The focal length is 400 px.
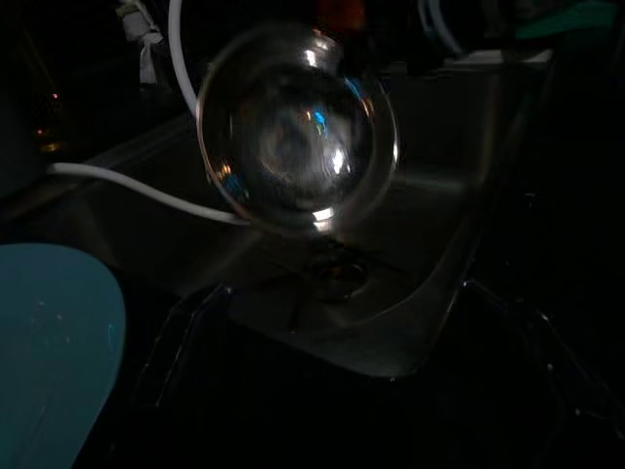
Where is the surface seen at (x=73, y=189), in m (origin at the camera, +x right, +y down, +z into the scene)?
(-0.235, -0.040, 0.385)

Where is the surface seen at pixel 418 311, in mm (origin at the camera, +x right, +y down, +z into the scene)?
(40, 31, 154)

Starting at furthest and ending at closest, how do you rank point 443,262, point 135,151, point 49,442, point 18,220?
point 135,151 → point 18,220 → point 443,262 → point 49,442

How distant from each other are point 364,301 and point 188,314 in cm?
38.7

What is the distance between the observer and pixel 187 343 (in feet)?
0.27

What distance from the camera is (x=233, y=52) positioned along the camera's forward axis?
0.717 feet

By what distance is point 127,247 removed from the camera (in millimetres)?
422

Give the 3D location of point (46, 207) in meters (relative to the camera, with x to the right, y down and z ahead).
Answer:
(-0.246, -0.021, 0.363)

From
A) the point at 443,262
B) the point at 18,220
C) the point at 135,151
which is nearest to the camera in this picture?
the point at 443,262

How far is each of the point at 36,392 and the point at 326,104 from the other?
196 millimetres

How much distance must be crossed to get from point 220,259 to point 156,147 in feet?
0.53

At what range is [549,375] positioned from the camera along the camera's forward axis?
7.3 centimetres

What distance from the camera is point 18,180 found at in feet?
1.13

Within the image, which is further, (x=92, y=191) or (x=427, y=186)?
(x=427, y=186)

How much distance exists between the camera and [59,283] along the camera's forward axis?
0.590ft

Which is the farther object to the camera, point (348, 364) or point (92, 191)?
point (92, 191)

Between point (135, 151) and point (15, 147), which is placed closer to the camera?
point (15, 147)

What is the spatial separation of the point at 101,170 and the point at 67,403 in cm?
29.2

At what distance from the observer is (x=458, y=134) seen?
0.55 meters

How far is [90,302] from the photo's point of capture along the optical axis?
0.556 ft

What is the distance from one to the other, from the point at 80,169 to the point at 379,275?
34.1cm

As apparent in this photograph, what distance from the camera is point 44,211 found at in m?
0.36

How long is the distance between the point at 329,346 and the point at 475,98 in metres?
0.48
